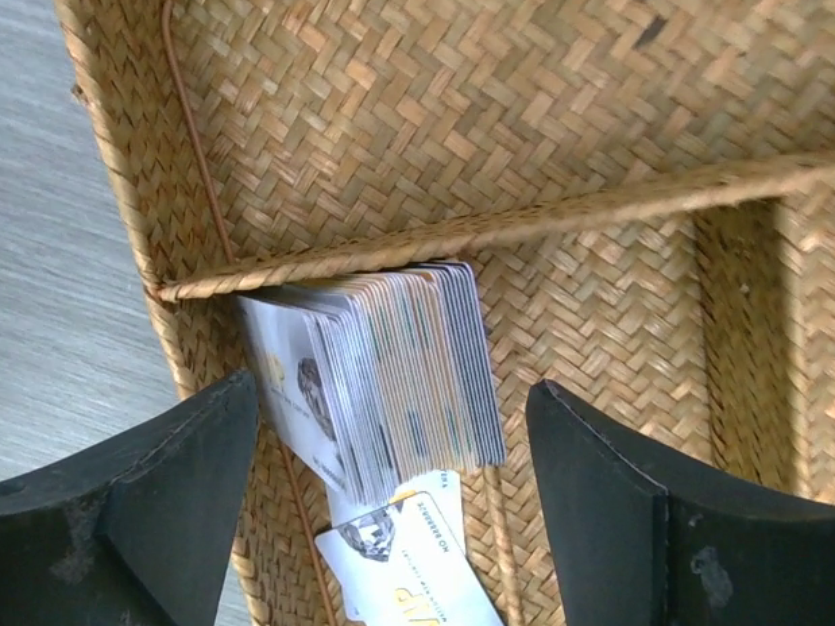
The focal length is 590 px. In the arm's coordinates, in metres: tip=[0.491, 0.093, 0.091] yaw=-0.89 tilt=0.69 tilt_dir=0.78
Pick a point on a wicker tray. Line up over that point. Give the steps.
Wicker tray: at (579, 140)
Spot straight below the gripper: (390, 384)
Gap right in the picture ≈ 0.057 m
Gap up in the picture ≈ 0.067 m
Picture right, in the arm's axes = (cos(yaw), sin(yaw)) = (cos(-0.89), sin(-0.89)) = (0.629, -0.777)
Picture up, in the arm's axes = (-sin(yaw), cos(yaw)) = (0.777, 0.629)
Move = gap right · picture right + gap up · picture up = 0.057 · (0.629, -0.777) + 0.067 · (0.777, 0.629) = (0.088, -0.002) m
Goal = tip + move = (0.491, 0.093) + (0.088, -0.002) = (0.579, 0.091) m
Length of the move = √(0.088² + (-0.002)²) = 0.088 m
Lined up before moving (within 0.02 m)? 0.088 ≥ 0.02, so no
